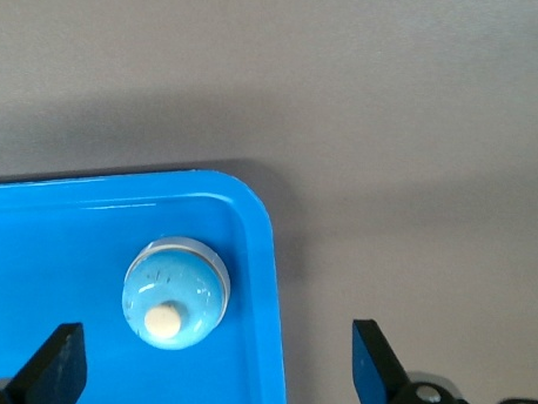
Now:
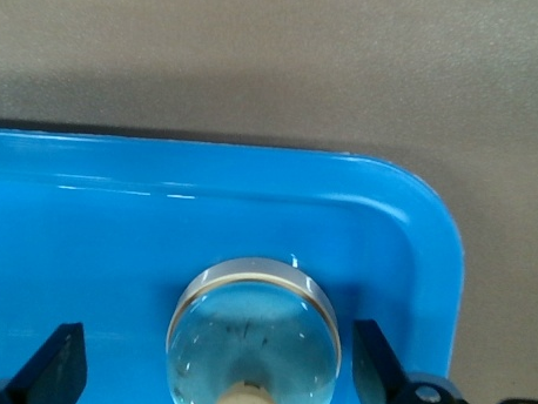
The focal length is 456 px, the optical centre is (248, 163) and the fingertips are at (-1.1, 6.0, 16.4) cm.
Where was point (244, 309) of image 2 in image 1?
[157, 265]
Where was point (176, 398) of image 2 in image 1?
[128, 321]
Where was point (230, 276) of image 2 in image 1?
[153, 249]
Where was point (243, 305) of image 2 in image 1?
[157, 263]
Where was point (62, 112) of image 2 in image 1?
[44, 166]
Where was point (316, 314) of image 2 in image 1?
[201, 261]
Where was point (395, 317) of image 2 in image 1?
[244, 258]
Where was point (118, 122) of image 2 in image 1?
[76, 167]
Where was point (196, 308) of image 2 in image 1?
[134, 269]
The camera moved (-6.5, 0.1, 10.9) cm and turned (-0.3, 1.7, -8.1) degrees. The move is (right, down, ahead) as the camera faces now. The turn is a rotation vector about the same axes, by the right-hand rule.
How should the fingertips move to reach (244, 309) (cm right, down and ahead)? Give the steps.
Match in image 1: (157, 265)
Lens distortion: small
Without the rotation = (157, 265) rotated by (0.3, -1.7, 8.1) degrees = (130, 248)
Parallax in x = 130 - 244 = -114 px
Pixels from centre = 130 - 248 = -118 px
Depth = (focal length * move right - pixels from centre * move ahead) / parallax = (456 * (-6.5) - (-118) * 10.9) / (-114) = (-2964 - (-1286.2)) / (-114) = -1677.8 / (-114) = 14.7 cm
Right of the camera = (x - centre x) * depth / focal length = (244 - 248) * 14.7 / 456 = -0.1 cm
Down from the camera = (y - centre y) * depth / focal length = (309 - 163) * 14.7 / 456 = 4.7 cm
From the fingertips = (right, down, depth) - fingertips = (-0.1, 4.7, 14.7) - (-1.1, 6.0, 16.4) = (1.0, -1.3, -1.7) cm
Would the fingertips close on that exact spot? maybe
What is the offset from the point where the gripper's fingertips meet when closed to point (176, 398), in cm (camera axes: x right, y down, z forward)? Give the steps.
Match in image 1: (128, 321)
Lens distortion: small
Without the rotation = (128, 321) rotated by (0.3, -1.7, 8.1) degrees = (93, 300)
Parallax in y = 300 - 398 = -98 px
Pixels from centre = 300 - 163 = 137 px
Depth = (focal length * move down - pixels from centre * move ahead) / parallax = (456 * 0.1 - 137 * 10.9) / (-98) = (45.6 - 1493.3) / (-98) = -1447.7 / (-98) = 14.8 cm
Right of the camera = (x - centre x) * depth / focal length = (176 - 248) * 14.8 / 456 = -2.3 cm
Down from the camera = (y - centre y) * depth / focal length = (398 - 163) * 14.8 / 456 = 7.6 cm
From the fingertips = (right, down, depth) - fingertips = (-2.3, 7.6, 14.8) - (-1.1, 6.0, 16.4) = (-1.2, 1.6, -1.6) cm
Would the fingertips close on that exact spot? maybe
